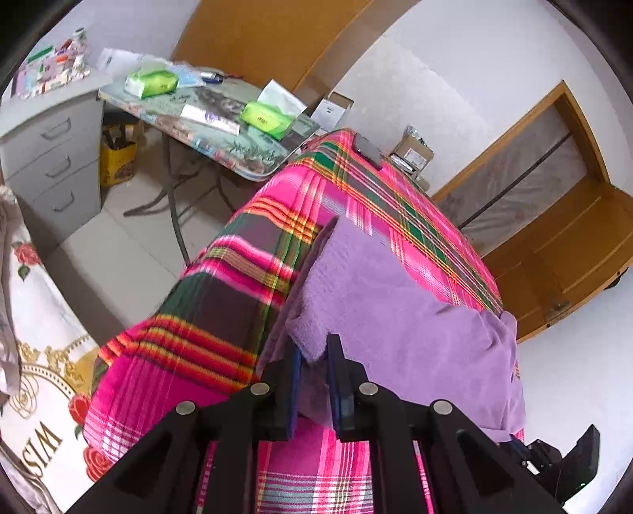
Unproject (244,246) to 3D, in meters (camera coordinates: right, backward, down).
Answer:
(-0.052, -0.175, -0.023)

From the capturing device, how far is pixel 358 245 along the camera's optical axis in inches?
8.03

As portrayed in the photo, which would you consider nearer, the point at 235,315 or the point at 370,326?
the point at 235,315

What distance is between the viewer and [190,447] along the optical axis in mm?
49

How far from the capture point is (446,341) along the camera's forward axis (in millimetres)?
223

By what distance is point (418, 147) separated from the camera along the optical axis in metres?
1.19

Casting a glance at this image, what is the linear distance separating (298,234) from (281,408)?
16.7cm

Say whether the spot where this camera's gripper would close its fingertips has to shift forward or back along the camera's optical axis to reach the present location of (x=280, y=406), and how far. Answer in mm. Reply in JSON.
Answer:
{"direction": "back", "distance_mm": 59}

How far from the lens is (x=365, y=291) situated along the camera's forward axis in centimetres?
18.4

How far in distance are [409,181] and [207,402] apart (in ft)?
2.19

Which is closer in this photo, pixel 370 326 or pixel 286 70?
pixel 370 326

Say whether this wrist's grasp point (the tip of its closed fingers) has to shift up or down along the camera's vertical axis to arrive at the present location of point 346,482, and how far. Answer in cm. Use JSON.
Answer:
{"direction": "down", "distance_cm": 10.6}

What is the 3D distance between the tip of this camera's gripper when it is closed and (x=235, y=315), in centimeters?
5.3

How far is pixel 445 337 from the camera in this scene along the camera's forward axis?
0.23m

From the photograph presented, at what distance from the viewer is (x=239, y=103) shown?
582mm

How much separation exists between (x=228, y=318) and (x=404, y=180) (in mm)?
586

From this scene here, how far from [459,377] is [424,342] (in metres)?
0.07

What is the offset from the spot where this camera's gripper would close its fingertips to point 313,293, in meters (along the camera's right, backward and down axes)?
(0.000, -0.023, -0.024)

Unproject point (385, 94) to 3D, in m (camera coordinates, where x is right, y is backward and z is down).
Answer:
(0.442, -1.131, -1.121)

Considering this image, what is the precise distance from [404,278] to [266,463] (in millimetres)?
198

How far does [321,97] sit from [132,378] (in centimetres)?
158.1

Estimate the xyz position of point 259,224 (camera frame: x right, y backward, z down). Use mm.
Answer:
(-45, -195, -44)

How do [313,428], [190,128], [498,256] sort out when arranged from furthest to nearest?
[498,256] → [190,128] → [313,428]

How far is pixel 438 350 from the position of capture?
0.695ft

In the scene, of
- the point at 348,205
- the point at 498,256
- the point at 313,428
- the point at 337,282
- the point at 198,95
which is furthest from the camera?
the point at 498,256

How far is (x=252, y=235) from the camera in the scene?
0.18 meters

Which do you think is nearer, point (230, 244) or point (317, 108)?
point (230, 244)
